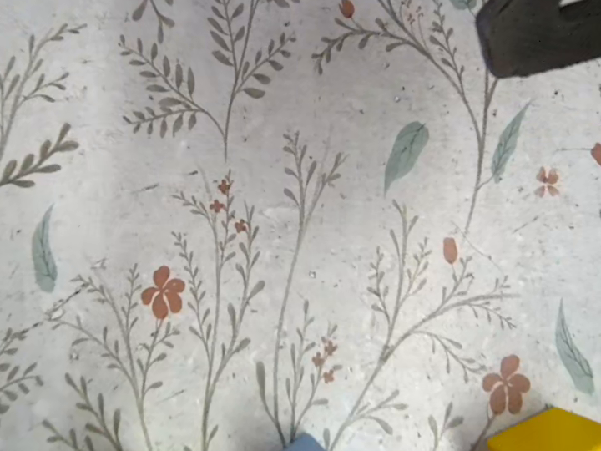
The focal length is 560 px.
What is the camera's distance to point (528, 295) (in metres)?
0.206

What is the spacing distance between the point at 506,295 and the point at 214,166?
0.108 meters

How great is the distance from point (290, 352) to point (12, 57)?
0.121 meters

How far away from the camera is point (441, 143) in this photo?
197 mm

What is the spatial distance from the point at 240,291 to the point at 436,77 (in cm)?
9.6

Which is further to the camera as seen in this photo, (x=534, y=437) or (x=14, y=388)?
(x=534, y=437)

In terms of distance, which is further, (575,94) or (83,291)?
(575,94)

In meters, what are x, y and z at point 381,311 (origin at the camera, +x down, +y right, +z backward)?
(0.026, 0.025, -0.189)

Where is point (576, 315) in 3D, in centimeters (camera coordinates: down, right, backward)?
(2.9, 9.5, -21.3)

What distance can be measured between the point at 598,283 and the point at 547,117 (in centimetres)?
5.9

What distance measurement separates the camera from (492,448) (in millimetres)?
197

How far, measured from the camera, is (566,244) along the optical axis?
0.213 meters

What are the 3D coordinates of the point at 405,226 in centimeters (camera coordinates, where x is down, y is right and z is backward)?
(0.0, 3.3, -19.2)

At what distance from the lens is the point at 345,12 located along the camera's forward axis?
189 mm

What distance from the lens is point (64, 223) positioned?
0.162 m

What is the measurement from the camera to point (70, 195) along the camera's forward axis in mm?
163

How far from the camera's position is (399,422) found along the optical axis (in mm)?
190

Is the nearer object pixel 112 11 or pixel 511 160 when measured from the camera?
pixel 112 11

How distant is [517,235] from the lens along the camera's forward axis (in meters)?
0.205

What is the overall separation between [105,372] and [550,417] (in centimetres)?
14.7

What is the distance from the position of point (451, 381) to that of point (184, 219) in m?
0.102
